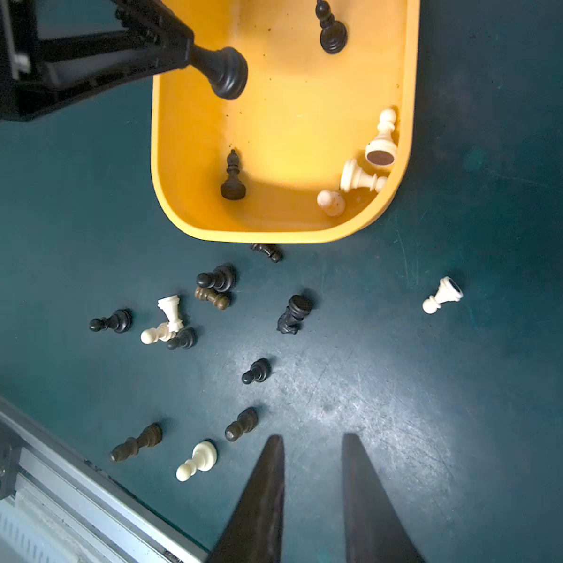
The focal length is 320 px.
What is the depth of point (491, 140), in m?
0.201
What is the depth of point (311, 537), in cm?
24.0
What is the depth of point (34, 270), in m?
0.362
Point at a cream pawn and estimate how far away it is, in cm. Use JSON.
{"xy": [443, 295], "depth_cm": 20.1}
